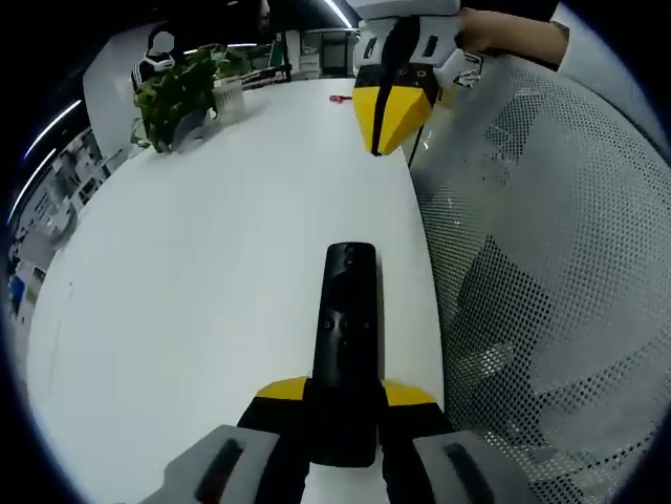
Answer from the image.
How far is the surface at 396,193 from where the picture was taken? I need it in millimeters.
233 millimeters
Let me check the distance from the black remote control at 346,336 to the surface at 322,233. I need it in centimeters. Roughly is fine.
11 centimeters
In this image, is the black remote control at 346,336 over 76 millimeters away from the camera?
yes
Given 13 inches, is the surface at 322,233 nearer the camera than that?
yes
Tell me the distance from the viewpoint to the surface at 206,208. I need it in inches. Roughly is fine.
9 inches
